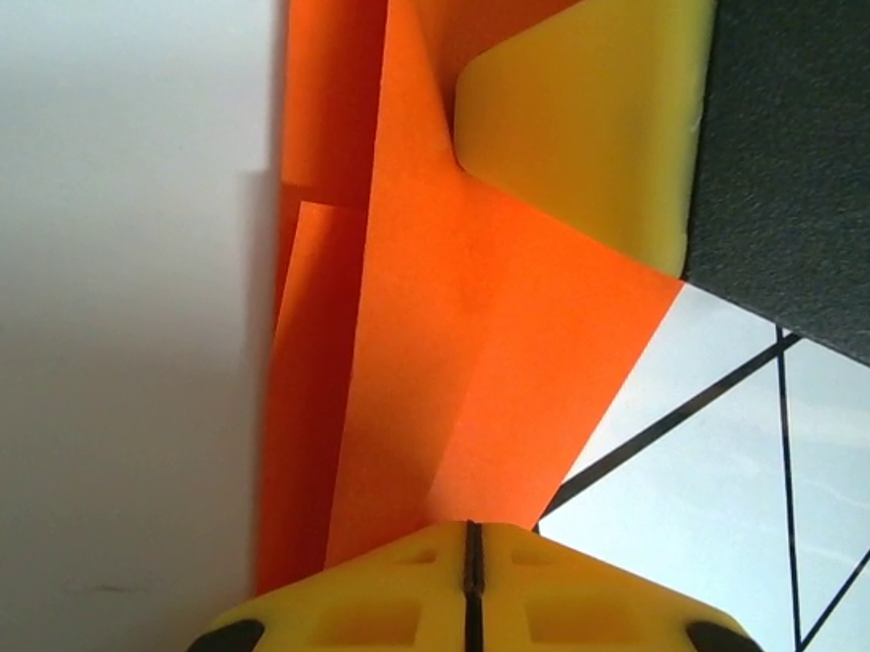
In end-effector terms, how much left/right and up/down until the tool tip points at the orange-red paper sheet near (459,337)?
left: 0.002 meters / up: 0.026 meters
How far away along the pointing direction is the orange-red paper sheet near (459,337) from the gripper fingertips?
0.018 meters
